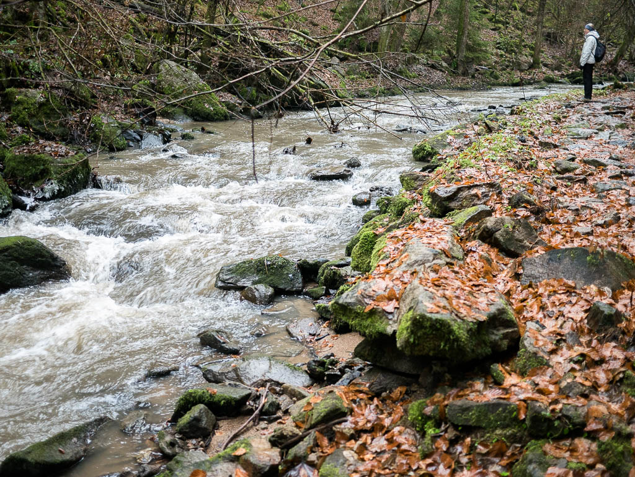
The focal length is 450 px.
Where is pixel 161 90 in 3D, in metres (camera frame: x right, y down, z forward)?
(-5.50, -5.23, 16.02)

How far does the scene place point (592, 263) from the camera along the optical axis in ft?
13.1

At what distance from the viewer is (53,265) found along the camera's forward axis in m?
7.48

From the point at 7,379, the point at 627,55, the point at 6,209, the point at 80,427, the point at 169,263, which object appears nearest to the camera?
the point at 80,427

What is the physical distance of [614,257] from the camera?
398 centimetres

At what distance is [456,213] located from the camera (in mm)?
5883

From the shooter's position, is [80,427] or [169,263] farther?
[169,263]

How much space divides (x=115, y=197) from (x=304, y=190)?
4.36 metres

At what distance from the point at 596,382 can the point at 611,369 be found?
0.52 ft

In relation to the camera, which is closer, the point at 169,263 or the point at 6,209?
the point at 169,263

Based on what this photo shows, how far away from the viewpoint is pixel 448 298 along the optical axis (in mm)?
3486

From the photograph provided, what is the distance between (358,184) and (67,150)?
757cm

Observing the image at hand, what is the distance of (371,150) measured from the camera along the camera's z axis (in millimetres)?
13391

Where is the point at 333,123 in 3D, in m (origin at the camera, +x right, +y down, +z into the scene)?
(0.12, -0.85, 3.38)

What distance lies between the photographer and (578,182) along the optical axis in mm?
6598

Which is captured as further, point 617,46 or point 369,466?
point 617,46

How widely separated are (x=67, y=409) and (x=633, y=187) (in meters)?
7.38

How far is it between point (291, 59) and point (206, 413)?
308 cm

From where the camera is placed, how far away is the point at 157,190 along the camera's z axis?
10.8m

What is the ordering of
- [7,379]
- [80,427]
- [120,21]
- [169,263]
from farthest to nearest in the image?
[169,263]
[120,21]
[7,379]
[80,427]

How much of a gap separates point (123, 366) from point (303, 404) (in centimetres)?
255

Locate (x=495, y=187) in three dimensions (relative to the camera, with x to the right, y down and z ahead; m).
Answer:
(2.46, -0.71, 6.25)

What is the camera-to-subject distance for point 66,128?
1254 cm
